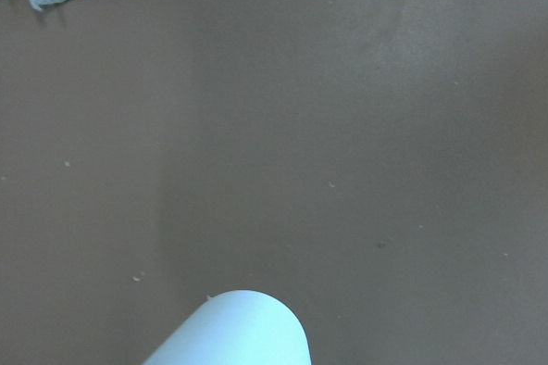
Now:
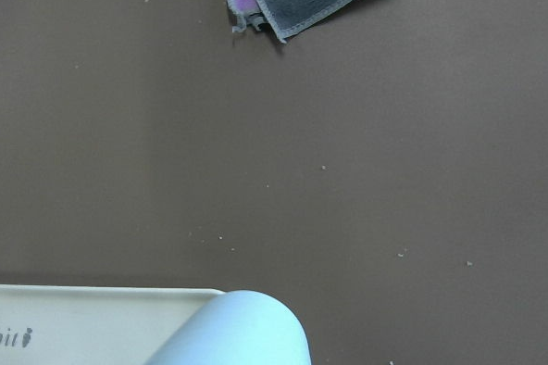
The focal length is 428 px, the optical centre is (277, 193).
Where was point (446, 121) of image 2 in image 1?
[209, 125]
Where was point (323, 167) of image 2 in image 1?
[68, 162]
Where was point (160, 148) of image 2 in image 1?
out of view
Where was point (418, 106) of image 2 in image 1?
[182, 103]
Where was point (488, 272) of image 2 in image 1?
hidden
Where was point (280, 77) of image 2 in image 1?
[37, 50]
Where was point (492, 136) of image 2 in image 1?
[256, 148]
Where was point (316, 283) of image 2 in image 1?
[41, 297]
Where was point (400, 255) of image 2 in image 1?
[137, 275]
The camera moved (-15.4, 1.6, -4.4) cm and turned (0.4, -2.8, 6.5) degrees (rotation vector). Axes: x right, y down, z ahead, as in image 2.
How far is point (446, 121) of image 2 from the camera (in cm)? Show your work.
In image 1: (209, 125)
Lens distortion: small
Corrected for the turn = (209, 125) rotated by (-0.4, 2.8, -6.5) degrees = (223, 135)
Shift in x = 223 - 446 = -223 px
Pixels from centre = 223 - 277 = -54 px
Depth = (focal length * move right - pixels from centre * move ahead) / shift = (428 * (-15.4) - (-54) * (-4.4)) / (-223) = (-6591.2 - 237.6) / (-223) = -6828.8 / (-223) = 30.6 cm
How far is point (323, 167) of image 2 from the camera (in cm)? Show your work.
In image 1: (68, 162)
Lens distortion: small
Corrected for the turn = (68, 162) rotated by (-0.4, 2.8, -6.5) degrees = (91, 188)
Shift in x = 91 - 323 = -232 px
Pixels from centre = 91 - 277 = -186 px
Depth = (focal length * move right - pixels from centre * move ahead) / shift = (428 * (-15.4) - (-186) * (-4.4)) / (-232) = (-6591.2 - 818.4) / (-232) = -7409.6 / (-232) = 31.9 cm
